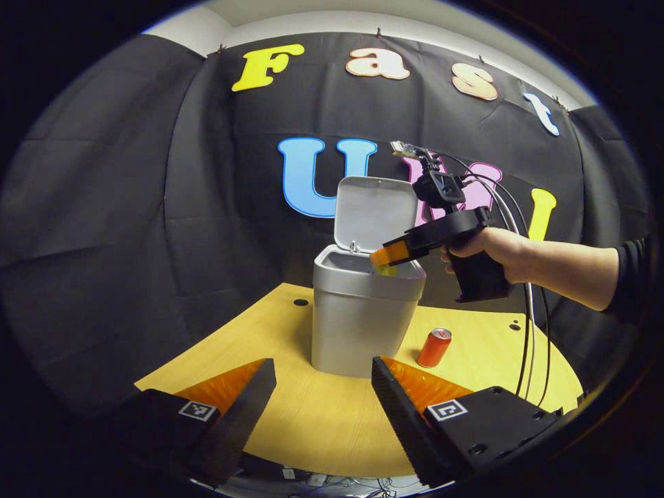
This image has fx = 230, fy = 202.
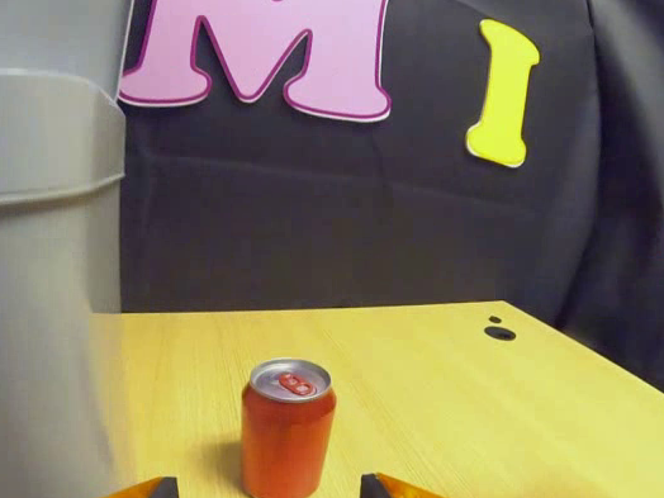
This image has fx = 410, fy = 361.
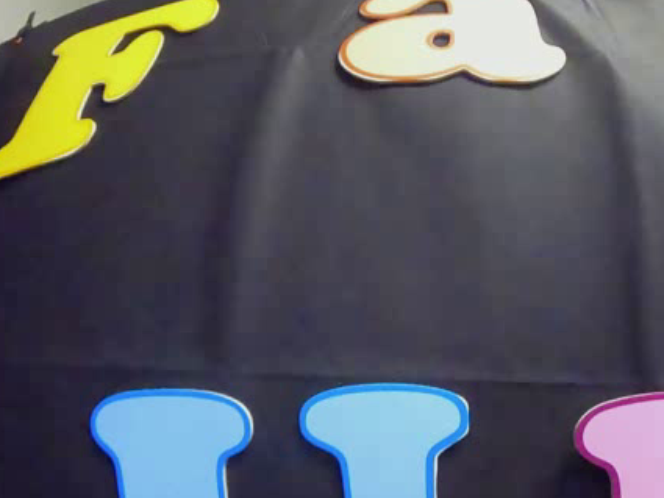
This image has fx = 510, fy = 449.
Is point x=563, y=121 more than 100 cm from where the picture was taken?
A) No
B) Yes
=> A)
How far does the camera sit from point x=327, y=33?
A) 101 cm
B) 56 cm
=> B)
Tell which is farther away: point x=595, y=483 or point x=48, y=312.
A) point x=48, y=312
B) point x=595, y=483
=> A)
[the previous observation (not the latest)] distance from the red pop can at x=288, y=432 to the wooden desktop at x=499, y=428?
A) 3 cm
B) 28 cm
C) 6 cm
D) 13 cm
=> B)
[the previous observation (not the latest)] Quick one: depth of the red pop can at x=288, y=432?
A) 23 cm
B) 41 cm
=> A)
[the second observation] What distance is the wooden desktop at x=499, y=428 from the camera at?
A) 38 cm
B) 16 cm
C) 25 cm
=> A)
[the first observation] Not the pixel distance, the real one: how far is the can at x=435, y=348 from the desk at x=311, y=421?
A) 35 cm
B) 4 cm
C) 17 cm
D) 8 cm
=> A)
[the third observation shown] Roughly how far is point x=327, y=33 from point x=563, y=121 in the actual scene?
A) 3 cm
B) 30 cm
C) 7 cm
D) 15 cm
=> B)
